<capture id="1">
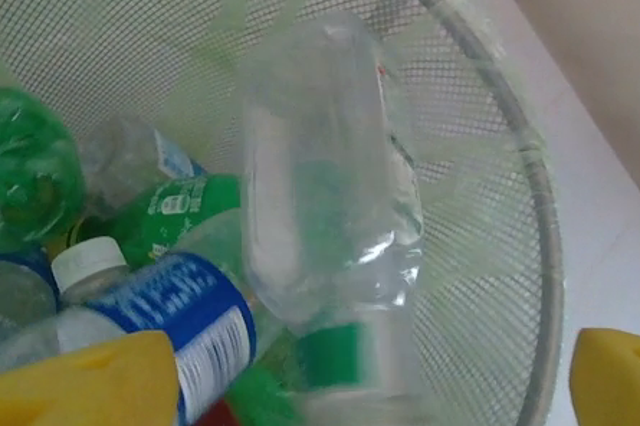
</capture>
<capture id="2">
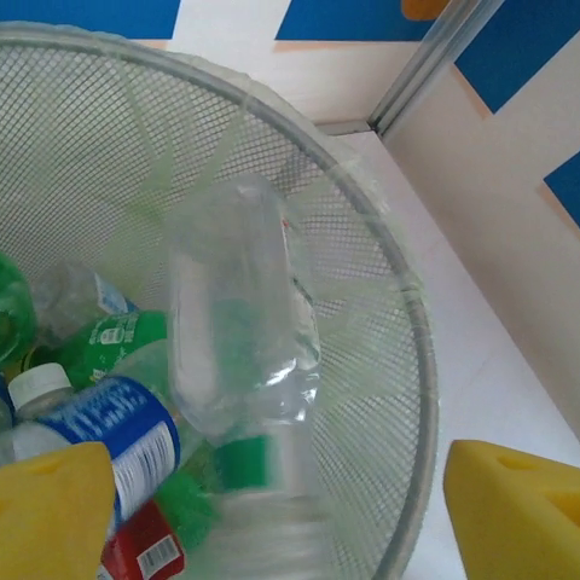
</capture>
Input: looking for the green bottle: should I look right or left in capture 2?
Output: left
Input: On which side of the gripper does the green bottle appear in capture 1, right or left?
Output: left
